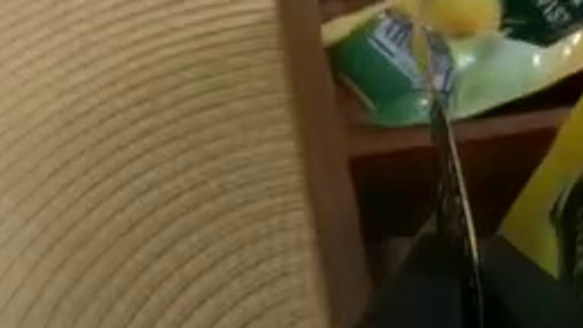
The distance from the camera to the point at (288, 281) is one hundred eighty millimetres.
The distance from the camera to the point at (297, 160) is one hundred ninety-seven millimetres.
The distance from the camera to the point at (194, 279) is one hundred eighty-two millimetres.
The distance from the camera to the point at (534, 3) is one hundred sixty-three millimetres.
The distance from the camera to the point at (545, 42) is one hundred fifty-four millimetres.
